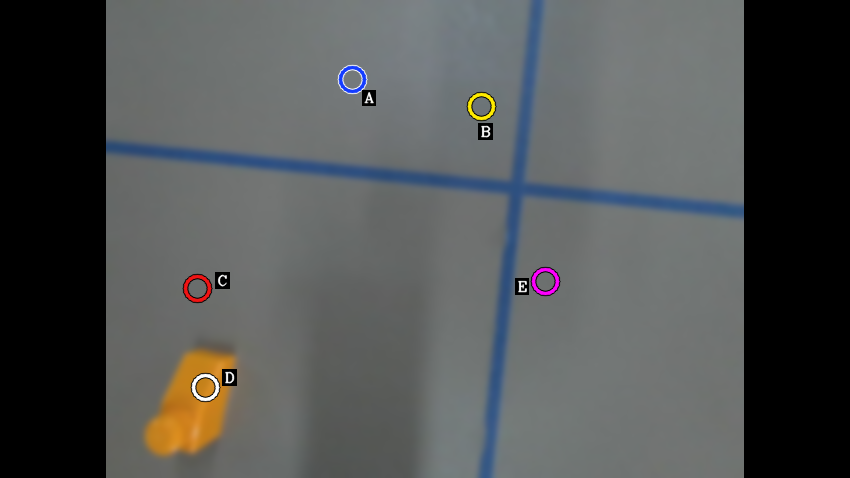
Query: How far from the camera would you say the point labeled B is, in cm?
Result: 36.9 centimeters
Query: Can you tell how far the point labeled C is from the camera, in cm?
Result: 37.1 centimeters
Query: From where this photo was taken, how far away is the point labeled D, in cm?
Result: 33.8 centimeters
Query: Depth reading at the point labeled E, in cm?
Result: 35.7 centimeters
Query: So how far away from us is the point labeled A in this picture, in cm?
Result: 37.6 centimeters
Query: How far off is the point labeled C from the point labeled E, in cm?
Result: 27.7 centimeters
